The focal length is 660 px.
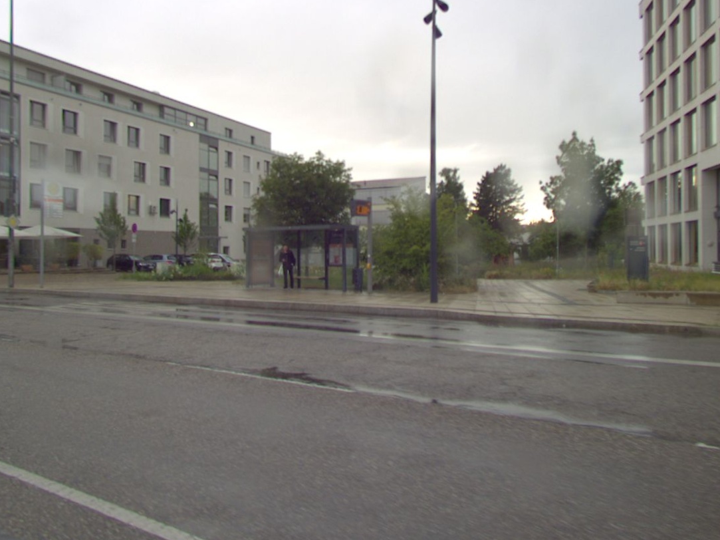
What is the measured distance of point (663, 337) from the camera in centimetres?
1095

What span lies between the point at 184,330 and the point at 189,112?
60699 millimetres

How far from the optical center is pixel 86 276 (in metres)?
44.7

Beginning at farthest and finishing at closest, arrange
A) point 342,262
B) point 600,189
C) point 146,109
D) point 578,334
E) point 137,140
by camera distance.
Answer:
point 146,109, point 137,140, point 600,189, point 342,262, point 578,334

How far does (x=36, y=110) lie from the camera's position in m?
48.3

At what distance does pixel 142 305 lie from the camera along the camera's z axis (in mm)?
18399

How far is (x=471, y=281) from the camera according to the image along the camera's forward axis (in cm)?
2823

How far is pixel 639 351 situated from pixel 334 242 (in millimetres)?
18000

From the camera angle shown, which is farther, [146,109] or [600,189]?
[146,109]

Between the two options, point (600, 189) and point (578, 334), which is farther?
point (600, 189)

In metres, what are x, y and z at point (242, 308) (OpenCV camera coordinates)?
(-2.89, 0.93, 16.28)

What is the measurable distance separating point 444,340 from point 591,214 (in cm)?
3378

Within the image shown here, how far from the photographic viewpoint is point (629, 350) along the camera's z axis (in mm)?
8899

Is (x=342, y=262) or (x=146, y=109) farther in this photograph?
(x=146, y=109)

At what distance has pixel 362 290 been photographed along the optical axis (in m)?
26.6

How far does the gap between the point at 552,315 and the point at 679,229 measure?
36.6 metres

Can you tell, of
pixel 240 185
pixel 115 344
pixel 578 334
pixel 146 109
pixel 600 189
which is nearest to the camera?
pixel 115 344

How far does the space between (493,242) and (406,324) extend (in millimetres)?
19970

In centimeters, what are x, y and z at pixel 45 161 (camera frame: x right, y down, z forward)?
(-2399, -804, 4915)

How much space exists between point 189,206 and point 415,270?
150 feet

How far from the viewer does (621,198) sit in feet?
141

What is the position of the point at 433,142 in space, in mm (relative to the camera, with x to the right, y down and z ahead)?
(1877, -3186, 16999)

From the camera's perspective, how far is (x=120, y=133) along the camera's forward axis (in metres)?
56.7
